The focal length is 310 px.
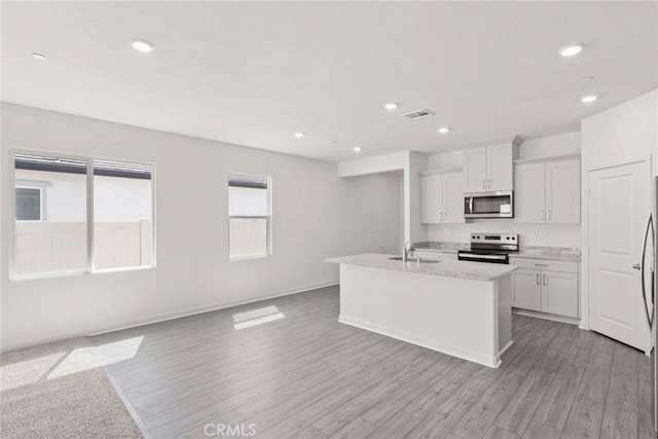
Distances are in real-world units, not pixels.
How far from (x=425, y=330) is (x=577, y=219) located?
9.40ft

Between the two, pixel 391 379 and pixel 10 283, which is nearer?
pixel 391 379

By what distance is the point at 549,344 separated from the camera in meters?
3.54

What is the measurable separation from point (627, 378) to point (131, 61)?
502 centimetres

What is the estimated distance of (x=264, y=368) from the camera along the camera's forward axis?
3.04 metres

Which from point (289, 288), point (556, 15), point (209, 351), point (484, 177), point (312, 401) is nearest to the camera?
point (556, 15)

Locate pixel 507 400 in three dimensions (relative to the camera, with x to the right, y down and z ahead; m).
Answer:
(1.40, 1.42, 2.47)

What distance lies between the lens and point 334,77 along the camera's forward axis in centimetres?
285

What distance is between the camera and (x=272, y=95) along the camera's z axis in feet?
10.6

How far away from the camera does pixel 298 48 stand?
7.76ft

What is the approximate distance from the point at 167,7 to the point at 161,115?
225cm

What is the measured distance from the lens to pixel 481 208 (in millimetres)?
5316

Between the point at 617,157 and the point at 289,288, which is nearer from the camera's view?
the point at 617,157

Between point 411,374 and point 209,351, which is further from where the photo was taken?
point 209,351

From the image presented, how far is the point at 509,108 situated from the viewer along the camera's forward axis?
12.0 feet

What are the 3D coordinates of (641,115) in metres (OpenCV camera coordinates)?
(3.30, -1.10, 3.32)

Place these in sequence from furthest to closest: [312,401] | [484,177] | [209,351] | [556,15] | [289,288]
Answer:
1. [289,288]
2. [484,177]
3. [209,351]
4. [312,401]
5. [556,15]

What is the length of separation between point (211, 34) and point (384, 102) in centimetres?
192

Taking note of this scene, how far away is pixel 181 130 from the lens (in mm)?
4492

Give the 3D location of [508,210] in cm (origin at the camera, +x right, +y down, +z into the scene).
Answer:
(285, -15, 500)

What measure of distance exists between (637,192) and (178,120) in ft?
17.8

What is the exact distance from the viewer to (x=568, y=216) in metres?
4.53

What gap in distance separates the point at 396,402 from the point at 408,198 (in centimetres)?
398
